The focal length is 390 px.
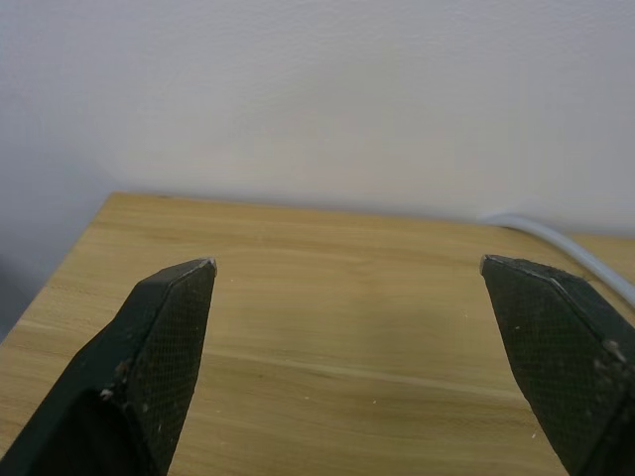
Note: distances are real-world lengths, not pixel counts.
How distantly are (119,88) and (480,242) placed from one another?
0.824 ft

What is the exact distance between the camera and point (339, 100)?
0.223m

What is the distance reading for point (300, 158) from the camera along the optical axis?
0.259 metres

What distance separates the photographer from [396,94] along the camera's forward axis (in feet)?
0.704

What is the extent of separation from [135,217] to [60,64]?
0.115 metres

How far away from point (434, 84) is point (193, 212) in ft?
0.640

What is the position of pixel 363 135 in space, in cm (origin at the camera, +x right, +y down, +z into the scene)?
(2.9, -6.2, 23.8)

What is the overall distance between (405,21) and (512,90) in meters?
0.068

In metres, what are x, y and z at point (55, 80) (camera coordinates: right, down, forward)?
(-0.166, -0.100, 0.248)

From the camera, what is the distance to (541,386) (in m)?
0.075

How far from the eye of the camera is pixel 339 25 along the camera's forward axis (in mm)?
193

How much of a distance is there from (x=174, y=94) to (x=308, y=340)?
0.168 m

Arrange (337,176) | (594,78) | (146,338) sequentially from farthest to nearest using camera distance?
(337,176) > (594,78) > (146,338)

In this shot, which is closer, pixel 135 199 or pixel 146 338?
pixel 146 338

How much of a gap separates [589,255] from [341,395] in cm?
17.2

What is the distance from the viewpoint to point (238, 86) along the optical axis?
22.8 cm

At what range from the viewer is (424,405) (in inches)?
7.16

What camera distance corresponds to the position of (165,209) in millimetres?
309

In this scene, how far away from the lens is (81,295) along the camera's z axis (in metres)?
0.252

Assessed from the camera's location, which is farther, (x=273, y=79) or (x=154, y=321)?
(x=273, y=79)

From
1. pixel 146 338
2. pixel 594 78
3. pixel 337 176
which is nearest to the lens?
pixel 146 338

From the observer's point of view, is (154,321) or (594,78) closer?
(154,321)

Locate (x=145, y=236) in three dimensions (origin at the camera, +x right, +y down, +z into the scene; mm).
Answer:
(-127, 0, 291)
